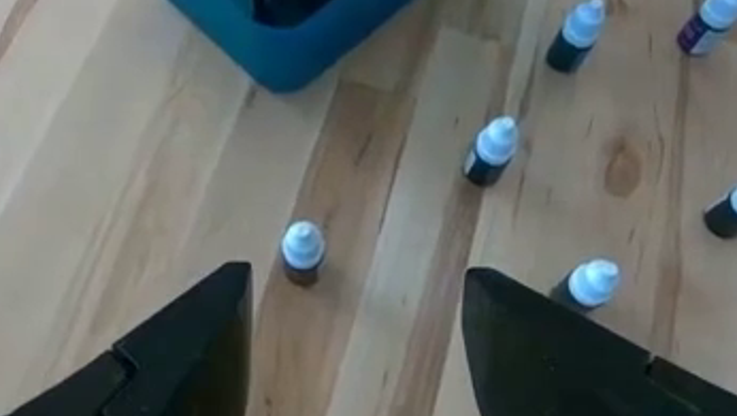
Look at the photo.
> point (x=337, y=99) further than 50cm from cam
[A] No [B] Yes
A
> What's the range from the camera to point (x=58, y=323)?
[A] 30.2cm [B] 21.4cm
A
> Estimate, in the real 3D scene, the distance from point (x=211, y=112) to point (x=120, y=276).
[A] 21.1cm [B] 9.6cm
B
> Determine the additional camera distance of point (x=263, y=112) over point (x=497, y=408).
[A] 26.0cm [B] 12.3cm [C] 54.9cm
A
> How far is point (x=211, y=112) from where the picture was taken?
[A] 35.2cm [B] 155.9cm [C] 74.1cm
A
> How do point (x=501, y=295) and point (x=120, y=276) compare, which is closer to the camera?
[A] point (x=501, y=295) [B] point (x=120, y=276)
A
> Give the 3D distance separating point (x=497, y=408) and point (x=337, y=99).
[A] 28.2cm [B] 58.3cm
A
